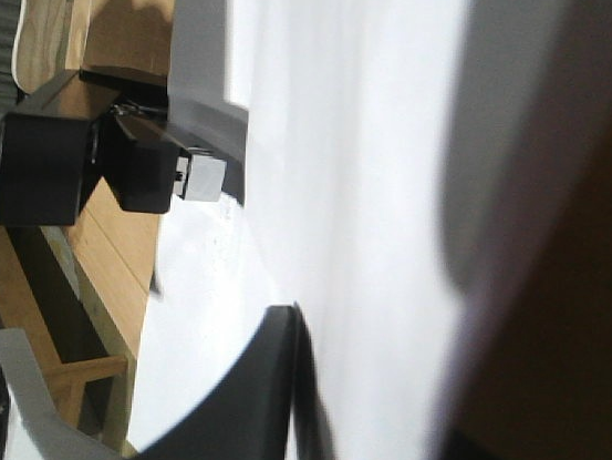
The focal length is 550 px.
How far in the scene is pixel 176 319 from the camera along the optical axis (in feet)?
0.80

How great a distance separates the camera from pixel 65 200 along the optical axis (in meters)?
0.16

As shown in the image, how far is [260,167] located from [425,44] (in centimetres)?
8.0

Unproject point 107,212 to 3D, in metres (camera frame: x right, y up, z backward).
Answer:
(-0.125, 0.011, -0.349)

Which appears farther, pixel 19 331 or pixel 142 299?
pixel 19 331

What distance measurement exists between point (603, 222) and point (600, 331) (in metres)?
0.02

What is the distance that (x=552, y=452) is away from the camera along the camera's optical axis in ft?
0.37

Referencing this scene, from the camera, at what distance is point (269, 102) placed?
168 millimetres

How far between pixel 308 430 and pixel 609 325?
5.9 cm

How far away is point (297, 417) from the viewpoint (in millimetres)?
102

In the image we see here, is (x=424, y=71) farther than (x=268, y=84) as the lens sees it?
No

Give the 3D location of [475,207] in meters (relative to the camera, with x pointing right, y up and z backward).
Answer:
(0.029, 0.004, -0.092)

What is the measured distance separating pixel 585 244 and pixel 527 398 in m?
0.03

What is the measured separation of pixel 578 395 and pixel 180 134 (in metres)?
0.15

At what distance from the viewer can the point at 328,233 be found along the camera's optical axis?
0.13 meters

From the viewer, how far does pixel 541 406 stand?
0.372 feet

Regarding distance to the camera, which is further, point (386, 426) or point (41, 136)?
point (41, 136)

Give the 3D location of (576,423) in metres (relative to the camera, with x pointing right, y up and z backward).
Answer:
(0.052, -0.037, -0.108)

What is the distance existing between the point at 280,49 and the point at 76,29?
28.6cm

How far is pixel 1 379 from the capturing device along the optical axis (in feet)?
1.43

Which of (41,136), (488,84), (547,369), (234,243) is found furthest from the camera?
(234,243)

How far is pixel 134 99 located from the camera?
24.7 centimetres

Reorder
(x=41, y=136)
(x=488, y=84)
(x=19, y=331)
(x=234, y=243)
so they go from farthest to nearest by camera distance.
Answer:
1. (x=19, y=331)
2. (x=234, y=243)
3. (x=41, y=136)
4. (x=488, y=84)
